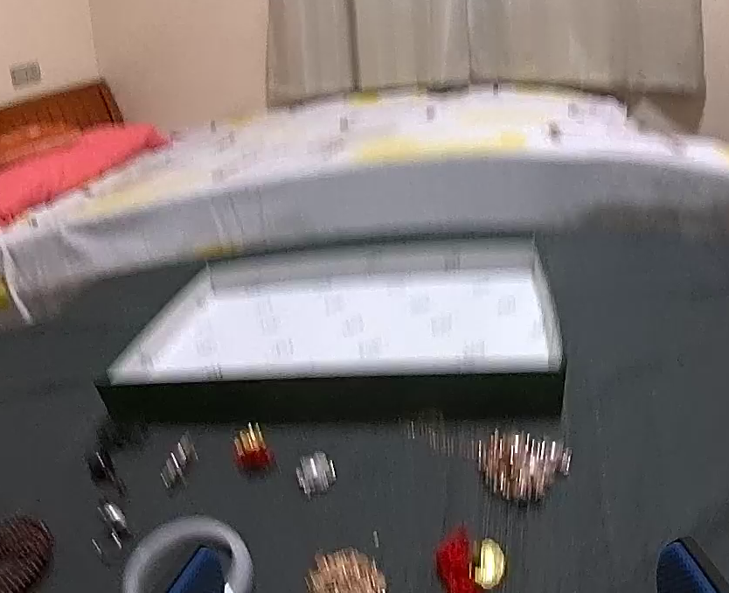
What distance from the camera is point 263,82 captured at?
212.5cm

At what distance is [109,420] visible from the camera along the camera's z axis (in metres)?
0.38

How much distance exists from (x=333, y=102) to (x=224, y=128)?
1.406 feet

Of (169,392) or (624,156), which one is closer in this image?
(169,392)

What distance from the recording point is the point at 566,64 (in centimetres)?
175.1

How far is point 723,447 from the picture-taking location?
24.4 centimetres

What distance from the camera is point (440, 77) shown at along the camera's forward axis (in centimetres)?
187.6

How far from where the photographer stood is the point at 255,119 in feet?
6.44

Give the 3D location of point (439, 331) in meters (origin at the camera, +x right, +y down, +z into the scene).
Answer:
(0.057, 0.026, 0.409)

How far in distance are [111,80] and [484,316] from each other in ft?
8.13

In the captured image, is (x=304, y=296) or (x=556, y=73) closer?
(x=304, y=296)

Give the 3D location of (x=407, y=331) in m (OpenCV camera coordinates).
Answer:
(0.034, 0.027, 0.417)

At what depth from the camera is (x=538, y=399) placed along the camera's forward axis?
0.29 m

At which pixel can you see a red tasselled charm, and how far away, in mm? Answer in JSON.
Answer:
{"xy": [463, 583], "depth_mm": 198}

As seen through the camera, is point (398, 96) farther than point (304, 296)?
Yes

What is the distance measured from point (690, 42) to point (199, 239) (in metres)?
1.90

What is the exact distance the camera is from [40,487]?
31.4cm

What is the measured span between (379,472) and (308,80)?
78.99 inches

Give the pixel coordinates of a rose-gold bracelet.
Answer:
[520, 465]
